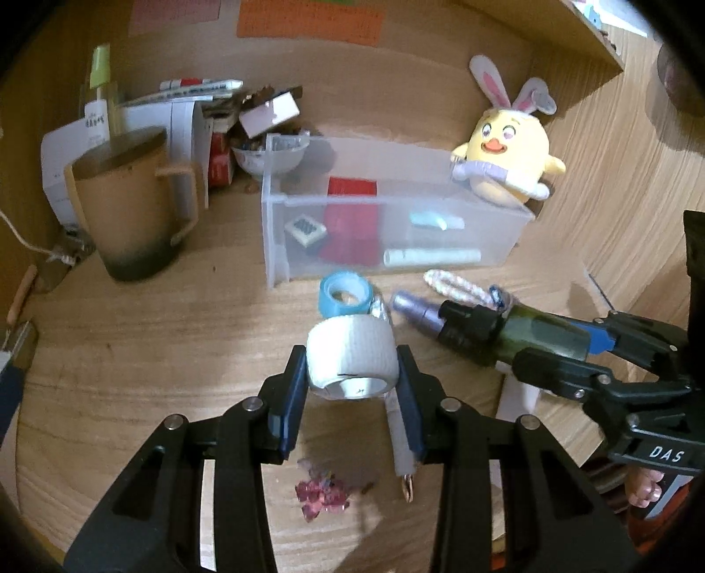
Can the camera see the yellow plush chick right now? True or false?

True.

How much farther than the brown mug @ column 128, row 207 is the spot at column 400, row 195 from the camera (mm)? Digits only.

215

